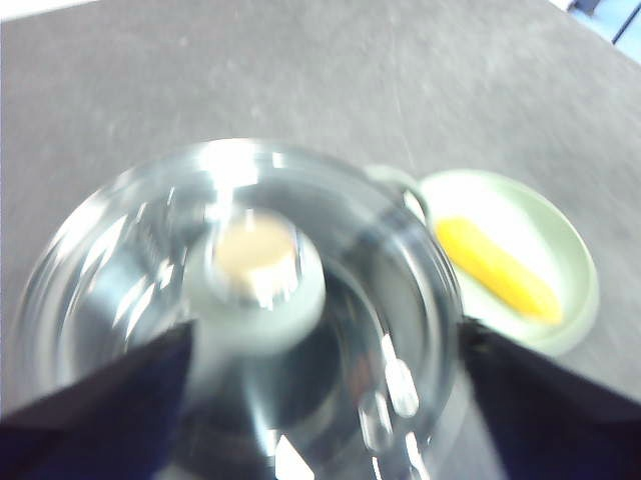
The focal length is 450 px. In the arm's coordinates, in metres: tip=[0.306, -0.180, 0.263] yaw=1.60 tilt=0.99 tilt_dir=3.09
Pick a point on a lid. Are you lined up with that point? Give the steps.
Lid: at (314, 289)
Going straight down, the gripper lands at: (297, 452)
Error right in the image ≈ 0.003 m
Error up in the image ≈ 0.058 m
Image right, in the arm's axes = (cos(yaw), sin(yaw)) = (cos(1.60), sin(1.60)) = (-0.029, 1.000)
Image up, in the arm's axes = (-sin(yaw), cos(yaw)) = (-1.000, -0.029)
Move = error right * image right + error up * image up = 0.003 * (-0.029, 1.000) + 0.058 * (-1.000, -0.029) = (-0.058, 0.001) m
Goal = tip + move = (0.306, -0.180) + (-0.058, 0.001) = (0.248, -0.179) m
Length of the move = sqrt((-0.058)^2 + 0.001^2) = 0.058 m
Lined up (within 0.02 m)? 0.058 >= 0.02, so no
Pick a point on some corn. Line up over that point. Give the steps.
Corn: at (504, 275)
Going straight down, the gripper lands at: (297, 452)
Error right in the image ≈ 0.185 m
Error up in the image ≈ 0.160 m
Image right, in the arm's axes = (cos(yaw), sin(yaw)) = (cos(1.60), sin(1.60)) = (-0.029, 1.000)
Image up, in the arm's axes = (-sin(yaw), cos(yaw)) = (-1.000, -0.029)
Move = error right * image right + error up * image up = 0.185 * (-0.029, 1.000) + 0.160 * (-1.000, -0.029) = (-0.165, 0.180) m
Goal = tip + move = (0.306, -0.180) + (-0.165, 0.180) = (0.141, 0.000) m
Length of the move = sqrt((-0.165)^2 + 0.180^2) = 0.244 m
Lined up to begin with (within 0.02 m)? 0.244 >= 0.02, so no
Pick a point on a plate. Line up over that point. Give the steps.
Plate: at (526, 225)
Going straight down, the gripper lands at: (297, 452)
Error right in the image ≈ 0.239 m
Error up in the image ≈ 0.238 m
Image right, in the arm's axes = (cos(yaw), sin(yaw)) = (cos(1.60), sin(1.60)) = (-0.029, 1.000)
Image up, in the arm's axes = (-sin(yaw), cos(yaw)) = (-1.000, -0.029)
Move = error right * image right + error up * image up = 0.239 * (-0.029, 1.000) + 0.238 * (-1.000, -0.029) = (-0.245, 0.232) m
Goal = tip + move = (0.306, -0.180) + (-0.245, 0.232) = (0.061, 0.052) m
Length of the move = sqrt((-0.245)^2 + 0.232^2) = 0.337 m
Lined up to begin with (within 0.02 m)? 0.337 >= 0.02, so no
